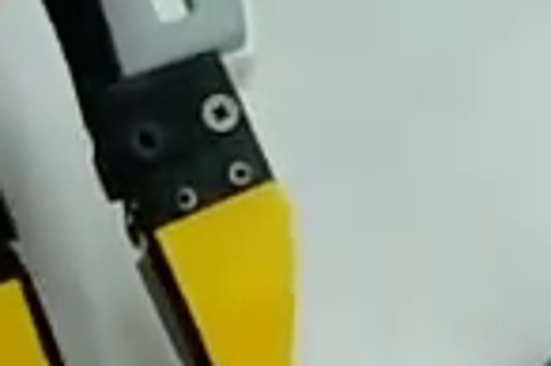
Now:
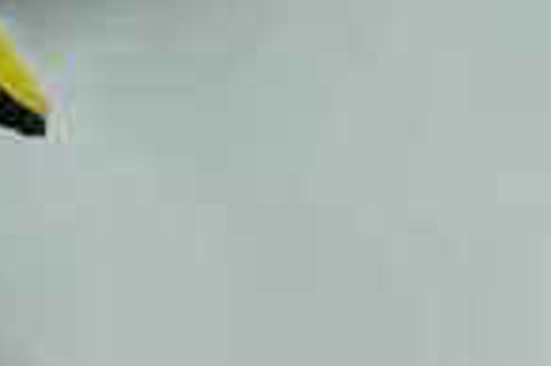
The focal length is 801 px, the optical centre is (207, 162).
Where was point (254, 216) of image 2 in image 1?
[408, 51]
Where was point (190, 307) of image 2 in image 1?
[330, 109]
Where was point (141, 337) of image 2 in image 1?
[275, 123]
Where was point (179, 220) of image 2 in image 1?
[331, 36]
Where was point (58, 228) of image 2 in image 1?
hidden
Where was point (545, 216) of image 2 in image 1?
out of view
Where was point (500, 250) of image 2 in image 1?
out of view
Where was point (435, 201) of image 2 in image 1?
out of view
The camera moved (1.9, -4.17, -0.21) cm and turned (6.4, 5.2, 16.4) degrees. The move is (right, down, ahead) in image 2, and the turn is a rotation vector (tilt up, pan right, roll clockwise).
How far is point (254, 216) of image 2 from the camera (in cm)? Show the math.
In image 1: (408, 51)
Lens distortion: too large to triangulate
Depth ≈ 28.0 cm
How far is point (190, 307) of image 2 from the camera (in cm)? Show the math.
In image 1: (330, 109)
Lens distortion: small
With the camera's turn undone = (330, 109) rotated by (-6.4, -5.2, -16.4) degrees = (250, 176)
Parallax in y = 176 - 307 = -131 px
Pixels from centre = 176 - 162 = 14 px
Depth = (focal length × move down - pixels from centre × move ahead) / parallax = (801 × (-4.17) - 14 × (-0.21)) / (-131) = (-3340.17 - (-2.94)) / (-131) = -3337.23 / (-131) = 25.5 cm
